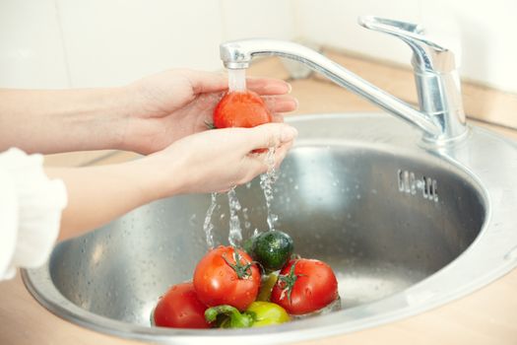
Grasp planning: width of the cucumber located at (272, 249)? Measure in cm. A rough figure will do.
about 4 centimeters
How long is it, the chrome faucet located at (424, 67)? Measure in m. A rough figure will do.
about 0.26 meters
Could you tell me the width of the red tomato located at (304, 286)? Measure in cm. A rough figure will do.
about 7 centimeters
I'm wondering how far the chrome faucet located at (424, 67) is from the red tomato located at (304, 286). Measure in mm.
about 275 millimeters
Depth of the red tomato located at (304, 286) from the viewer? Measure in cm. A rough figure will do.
about 149 centimeters
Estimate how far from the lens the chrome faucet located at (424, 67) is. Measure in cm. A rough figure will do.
about 158 centimeters
